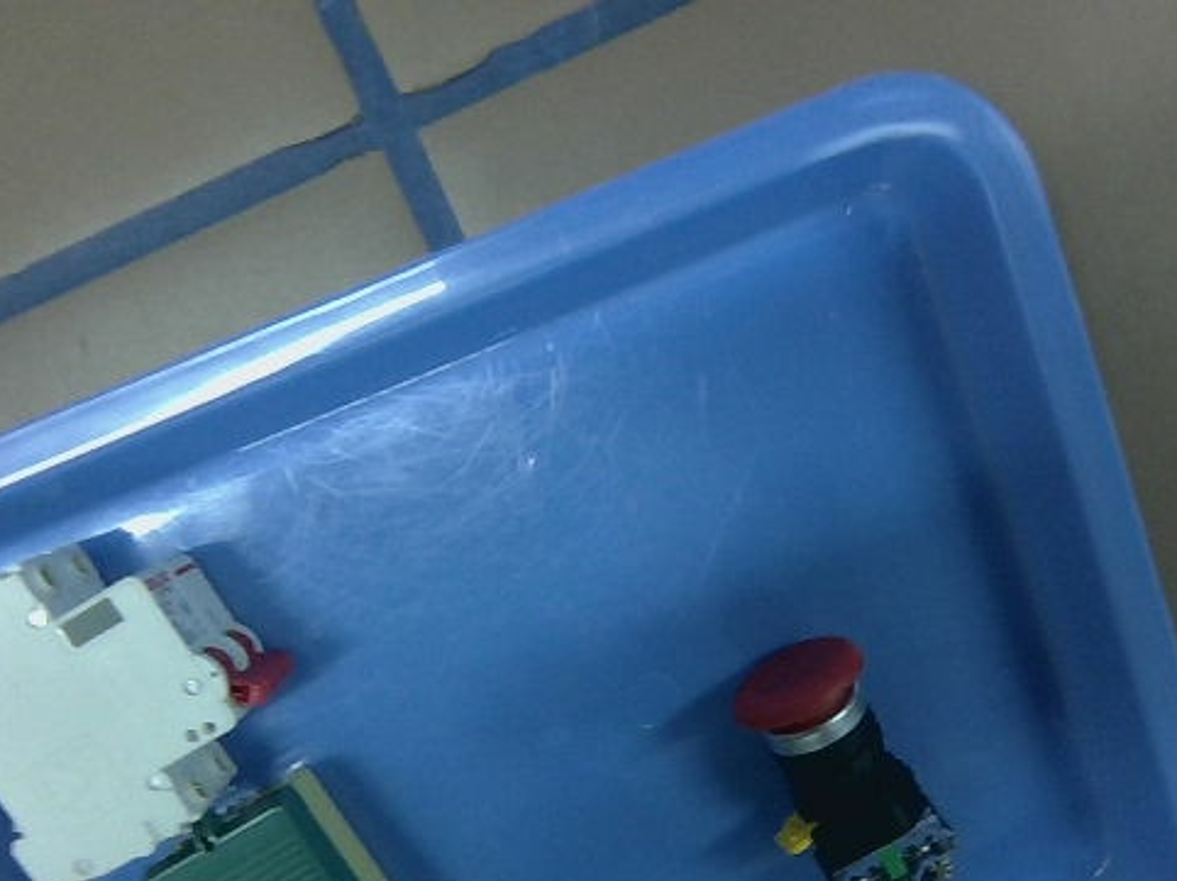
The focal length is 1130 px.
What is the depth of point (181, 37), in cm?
27.8
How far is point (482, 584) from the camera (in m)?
0.312
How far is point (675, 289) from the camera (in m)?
0.301
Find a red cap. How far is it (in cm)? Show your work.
Position in the image: (799, 684)
Edges: (735, 708), (862, 665)
Span in the image = sqrt((862 - 735)^2 + (708 - 665)^2) = 134 px
Real span ≈ 3.6 cm
Depth = focal length * real span / span in the image = 1130 * 3.6 / 134 = 30.4 cm
